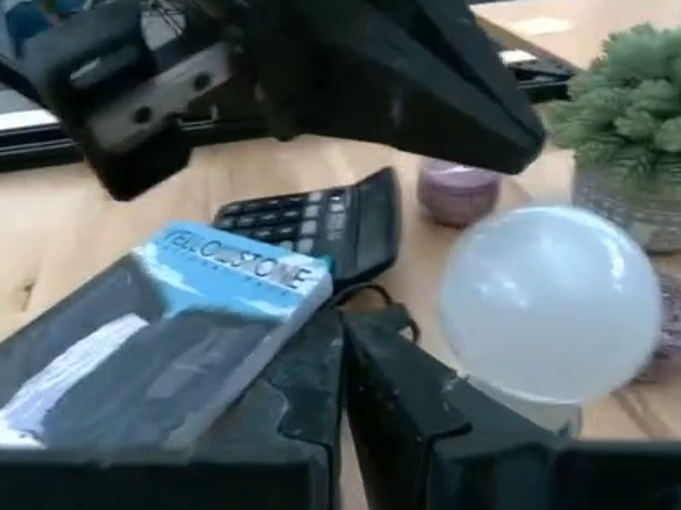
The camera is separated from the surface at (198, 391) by 25.8 centimetres.
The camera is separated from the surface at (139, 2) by 12.6 centimetres.
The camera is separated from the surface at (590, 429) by 26.5 centimetres.
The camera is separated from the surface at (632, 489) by 3.6 centimetres.
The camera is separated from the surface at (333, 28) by 13.7 centimetres.
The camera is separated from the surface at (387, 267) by 31.8 centimetres.
